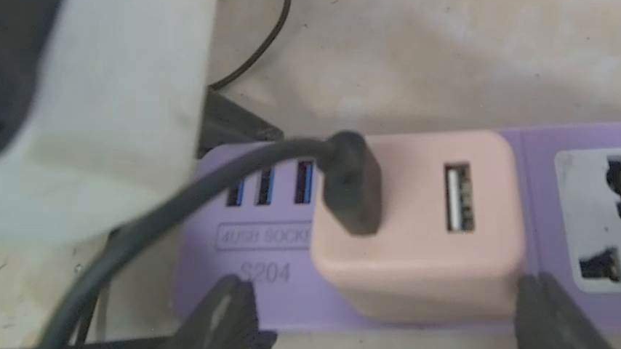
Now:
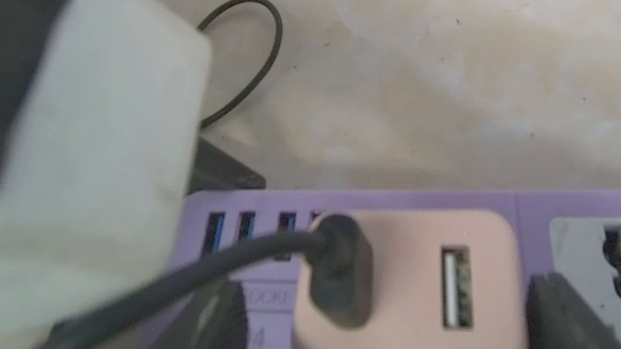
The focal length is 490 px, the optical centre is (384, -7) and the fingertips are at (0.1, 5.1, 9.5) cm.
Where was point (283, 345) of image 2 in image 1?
[308, 275]
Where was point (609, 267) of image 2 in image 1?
[612, 193]
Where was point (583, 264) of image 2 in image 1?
[587, 192]
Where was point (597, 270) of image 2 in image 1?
[601, 197]
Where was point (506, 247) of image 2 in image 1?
[506, 163]
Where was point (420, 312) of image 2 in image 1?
[426, 219]
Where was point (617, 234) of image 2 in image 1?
[620, 163]
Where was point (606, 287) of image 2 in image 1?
[609, 212]
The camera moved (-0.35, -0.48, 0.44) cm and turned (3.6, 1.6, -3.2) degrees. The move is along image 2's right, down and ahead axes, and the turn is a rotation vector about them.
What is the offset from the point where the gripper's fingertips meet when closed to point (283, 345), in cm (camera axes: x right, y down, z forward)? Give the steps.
Match in image 1: (308, 275)
Lens distortion: small, but non-square pixels can throw off triangulation
Depth by eye ≈ 11.0 cm
Right of the camera ≈ -2.3 cm
Down from the camera ≈ 7.4 cm
From the fingertips = (right, down, depth) - fingertips = (-2.3, 7.4, 11.0) - (0.1, 5.1, 9.5) = (-2.4, 2.3, 1.5) cm
If I closed now, would that point be between the fingertips? no
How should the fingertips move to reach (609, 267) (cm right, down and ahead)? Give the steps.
Match in image 1: (612, 193)
Lens distortion: small, but non-square pixels can throw off triangulation
Depth by eye ≈ 10.9 cm
Right of the camera ≈ 5.0 cm
Down from the camera ≈ 5.7 cm
From the fingertips = (right, down, depth) - fingertips = (5.0, 5.7, 10.9) - (0.1, 5.1, 9.5) = (4.9, 0.6, 1.4) cm
If I closed now, would that point be between the fingertips? maybe
